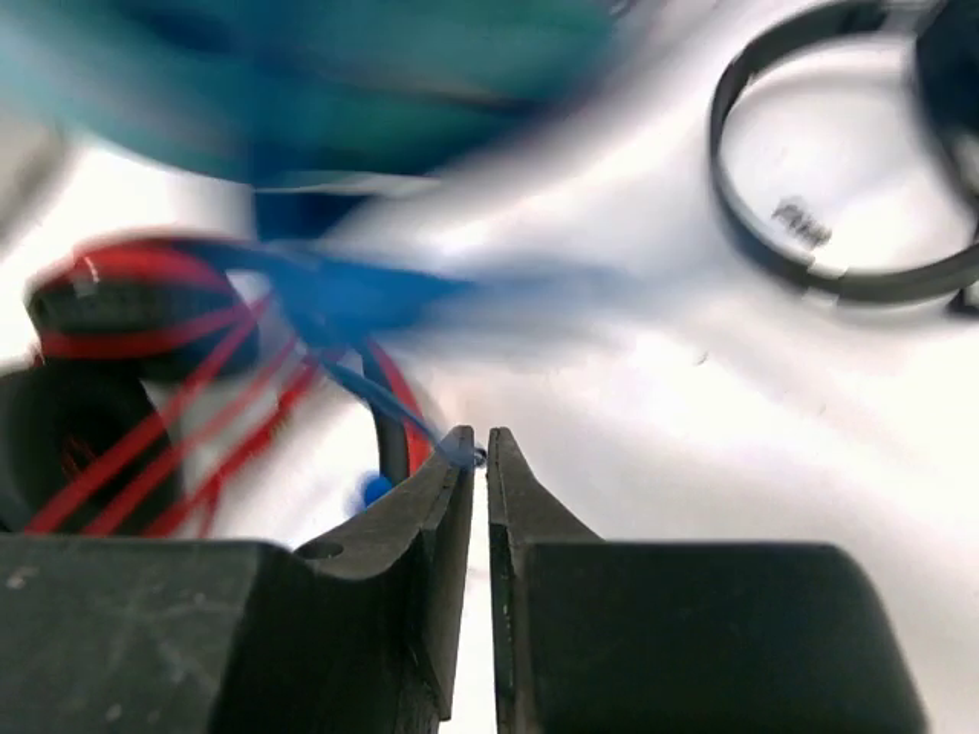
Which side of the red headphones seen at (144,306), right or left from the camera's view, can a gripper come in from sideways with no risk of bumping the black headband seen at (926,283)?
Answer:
Left
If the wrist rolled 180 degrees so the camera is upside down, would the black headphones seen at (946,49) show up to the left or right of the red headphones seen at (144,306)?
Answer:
Left
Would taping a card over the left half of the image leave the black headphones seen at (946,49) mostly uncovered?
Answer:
Yes
